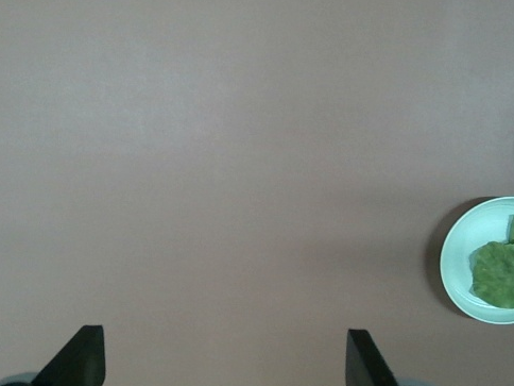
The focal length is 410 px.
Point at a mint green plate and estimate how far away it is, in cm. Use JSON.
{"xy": [483, 225], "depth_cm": 62.9}
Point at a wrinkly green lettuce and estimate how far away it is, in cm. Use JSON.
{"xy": [509, 273], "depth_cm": 62.3}
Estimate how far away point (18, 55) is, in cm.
63.1
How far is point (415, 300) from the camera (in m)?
0.655
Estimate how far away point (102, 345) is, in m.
0.152
